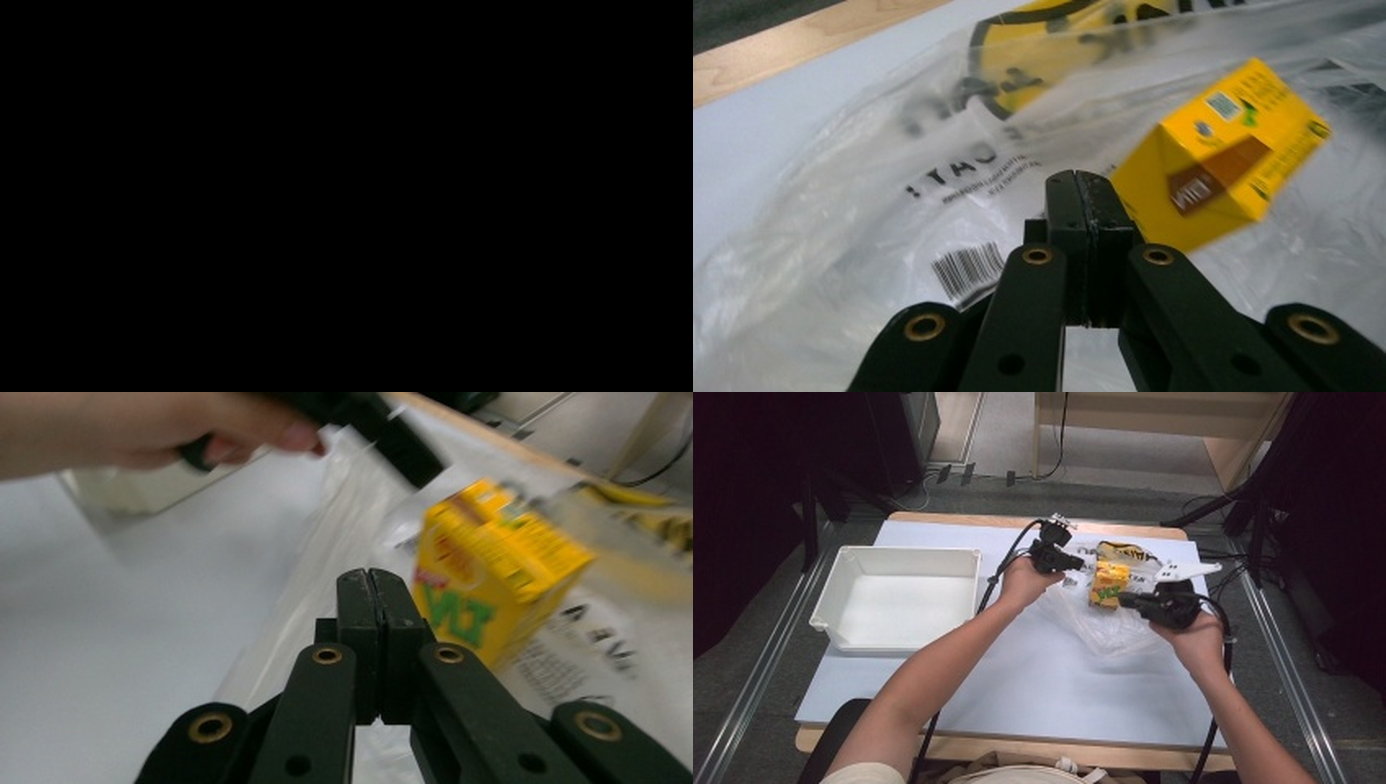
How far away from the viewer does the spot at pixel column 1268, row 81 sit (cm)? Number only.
12.7

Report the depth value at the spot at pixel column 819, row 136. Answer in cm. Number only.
19.2

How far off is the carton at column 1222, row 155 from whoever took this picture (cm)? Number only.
10.4

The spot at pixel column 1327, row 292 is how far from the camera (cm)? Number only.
22.0

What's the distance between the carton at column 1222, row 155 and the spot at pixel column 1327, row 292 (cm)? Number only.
18.6

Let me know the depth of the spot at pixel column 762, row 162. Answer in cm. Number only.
18.0

